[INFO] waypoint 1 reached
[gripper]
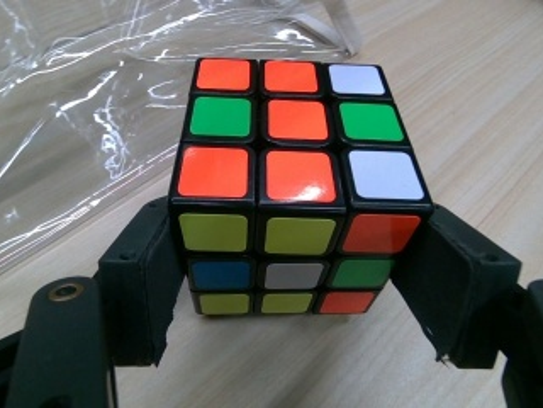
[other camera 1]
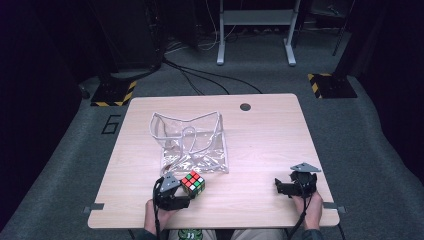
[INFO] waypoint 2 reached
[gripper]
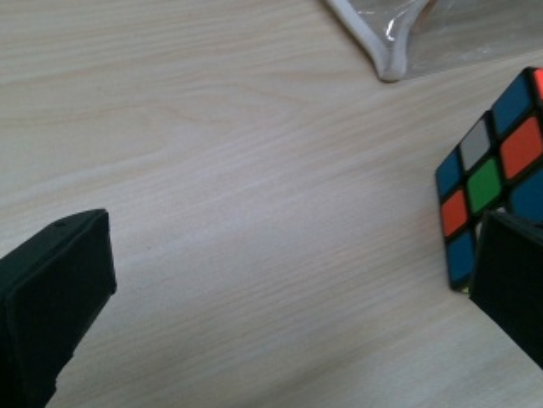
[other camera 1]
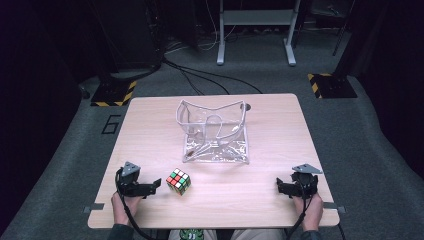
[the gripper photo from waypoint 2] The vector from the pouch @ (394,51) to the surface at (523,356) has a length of 146 millimetres.
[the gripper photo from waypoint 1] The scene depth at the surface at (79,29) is 200 millimetres.
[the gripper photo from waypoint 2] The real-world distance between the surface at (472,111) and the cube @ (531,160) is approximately 93 millimetres.
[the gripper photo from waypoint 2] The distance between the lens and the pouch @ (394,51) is 191 millimetres.
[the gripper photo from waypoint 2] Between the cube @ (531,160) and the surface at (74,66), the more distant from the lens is the surface at (74,66).
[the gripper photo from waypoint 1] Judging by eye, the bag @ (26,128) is 158 millimetres from the camera.
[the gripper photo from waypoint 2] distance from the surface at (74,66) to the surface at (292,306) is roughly 152 millimetres
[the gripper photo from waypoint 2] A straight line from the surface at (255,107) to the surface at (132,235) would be 82 millimetres long.
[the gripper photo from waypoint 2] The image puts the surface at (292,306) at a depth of 129 millimetres.
